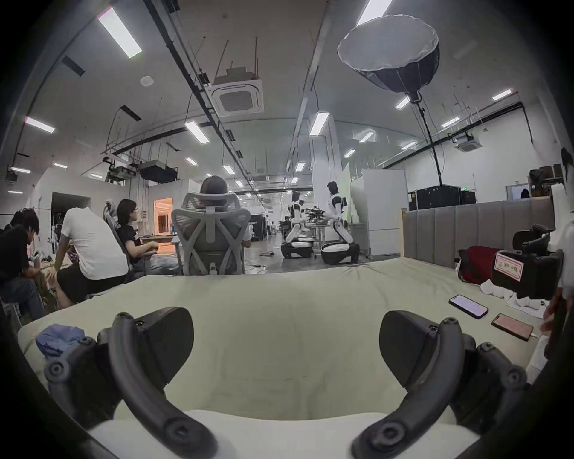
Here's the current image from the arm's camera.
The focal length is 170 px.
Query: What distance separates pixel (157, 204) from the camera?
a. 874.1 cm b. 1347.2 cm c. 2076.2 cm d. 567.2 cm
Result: d.
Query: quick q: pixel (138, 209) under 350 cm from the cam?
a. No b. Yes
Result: a.
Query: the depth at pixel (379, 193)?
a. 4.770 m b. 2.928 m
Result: b.
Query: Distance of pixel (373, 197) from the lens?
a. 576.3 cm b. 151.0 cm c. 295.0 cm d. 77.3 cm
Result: c.
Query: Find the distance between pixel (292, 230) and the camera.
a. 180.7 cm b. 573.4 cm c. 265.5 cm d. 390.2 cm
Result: d.
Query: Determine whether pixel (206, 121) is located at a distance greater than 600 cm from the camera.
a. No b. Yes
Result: a.
